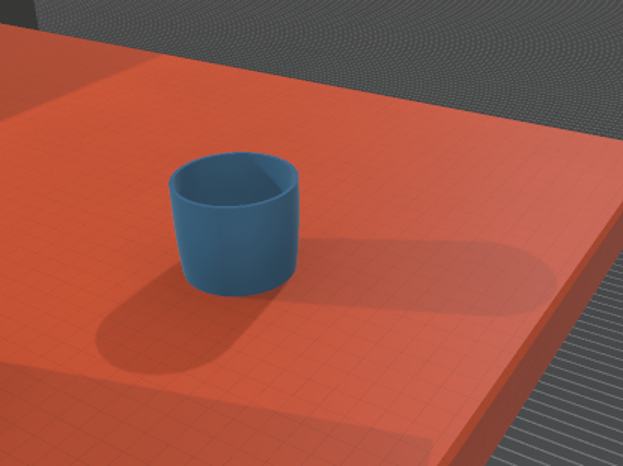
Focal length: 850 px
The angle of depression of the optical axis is 29°.
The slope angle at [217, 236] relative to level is 89°.
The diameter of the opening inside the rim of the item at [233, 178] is 0.045 m.
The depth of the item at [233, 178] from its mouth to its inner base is 0.032 m.
